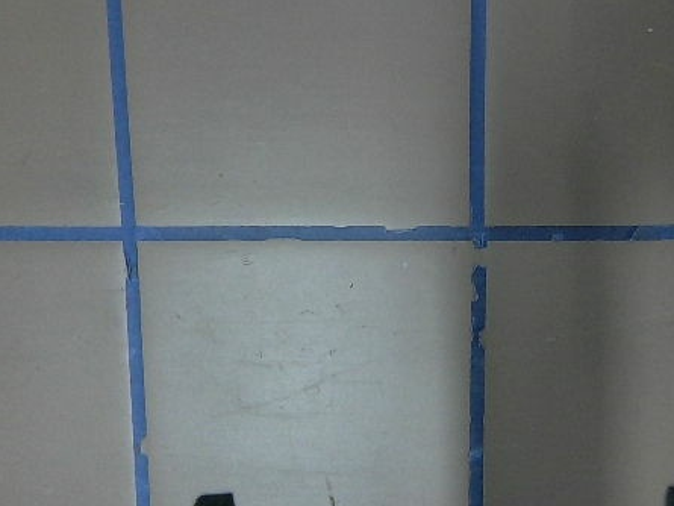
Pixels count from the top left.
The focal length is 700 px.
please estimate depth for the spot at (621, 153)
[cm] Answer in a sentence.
It's 44.7 centimeters away.
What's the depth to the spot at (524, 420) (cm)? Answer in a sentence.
The depth is 47.8 centimeters.
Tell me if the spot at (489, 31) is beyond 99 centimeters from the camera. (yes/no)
no
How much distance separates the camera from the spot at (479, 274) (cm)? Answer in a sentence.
It's 46.8 centimeters away.
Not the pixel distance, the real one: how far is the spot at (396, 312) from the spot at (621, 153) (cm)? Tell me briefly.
~18.3 centimeters
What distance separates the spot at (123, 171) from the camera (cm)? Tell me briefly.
48.6 centimeters, roughly.
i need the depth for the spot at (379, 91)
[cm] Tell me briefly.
46.0 centimeters.
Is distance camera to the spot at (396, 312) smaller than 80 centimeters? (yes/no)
yes
